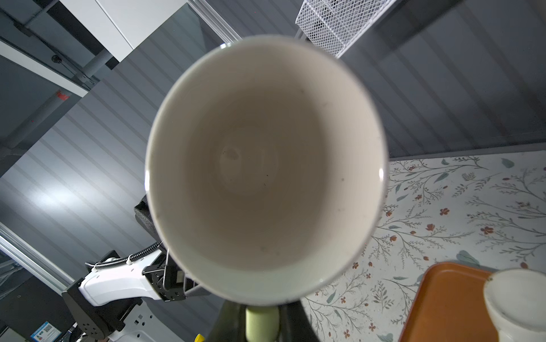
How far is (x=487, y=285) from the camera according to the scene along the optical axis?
0.193 meters

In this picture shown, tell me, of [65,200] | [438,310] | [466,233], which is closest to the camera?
[438,310]

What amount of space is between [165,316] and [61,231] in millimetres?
468

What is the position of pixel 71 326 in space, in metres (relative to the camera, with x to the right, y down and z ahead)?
(-0.705, 0.552, 0.703)

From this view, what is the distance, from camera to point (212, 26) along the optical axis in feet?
2.493

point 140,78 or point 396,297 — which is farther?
point 140,78

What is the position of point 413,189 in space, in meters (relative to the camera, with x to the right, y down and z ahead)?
(0.377, 0.054, 0.480)

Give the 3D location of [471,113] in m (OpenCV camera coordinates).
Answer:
(0.433, -0.102, 0.397)

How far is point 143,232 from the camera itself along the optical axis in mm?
713

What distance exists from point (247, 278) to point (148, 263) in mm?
303

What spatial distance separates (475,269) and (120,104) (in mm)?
1009

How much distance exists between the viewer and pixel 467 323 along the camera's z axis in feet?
0.849

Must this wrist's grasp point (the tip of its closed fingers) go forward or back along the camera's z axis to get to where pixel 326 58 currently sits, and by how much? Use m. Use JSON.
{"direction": "back", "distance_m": 0.035}

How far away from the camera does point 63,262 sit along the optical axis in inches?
26.26

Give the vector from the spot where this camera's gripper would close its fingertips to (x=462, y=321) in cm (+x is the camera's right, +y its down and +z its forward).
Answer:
(27.6, 14.8, 16.9)

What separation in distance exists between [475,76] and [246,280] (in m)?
0.516

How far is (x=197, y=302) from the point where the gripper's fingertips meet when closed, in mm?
830

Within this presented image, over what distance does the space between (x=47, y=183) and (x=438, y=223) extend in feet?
3.711

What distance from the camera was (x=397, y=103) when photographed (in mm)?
496

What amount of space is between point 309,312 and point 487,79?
57.9 cm

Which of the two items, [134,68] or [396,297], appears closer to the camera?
[396,297]

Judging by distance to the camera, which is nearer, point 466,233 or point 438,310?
point 438,310

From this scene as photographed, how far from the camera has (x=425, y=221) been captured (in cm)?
40.1

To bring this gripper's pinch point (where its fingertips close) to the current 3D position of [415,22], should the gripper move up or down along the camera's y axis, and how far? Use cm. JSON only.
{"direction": "up", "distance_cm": 29.8}

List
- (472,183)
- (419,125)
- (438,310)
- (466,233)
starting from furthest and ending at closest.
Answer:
(419,125) > (472,183) > (466,233) > (438,310)

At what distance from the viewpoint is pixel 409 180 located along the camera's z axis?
0.507 meters

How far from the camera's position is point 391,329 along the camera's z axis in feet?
1.058
